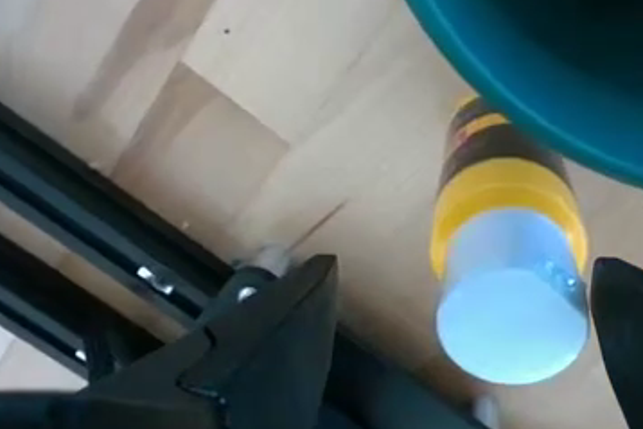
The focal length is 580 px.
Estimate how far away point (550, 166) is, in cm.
13.0
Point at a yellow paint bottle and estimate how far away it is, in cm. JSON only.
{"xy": [509, 237], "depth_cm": 10.8}
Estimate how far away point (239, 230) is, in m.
0.219
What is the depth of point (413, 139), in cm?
19.5
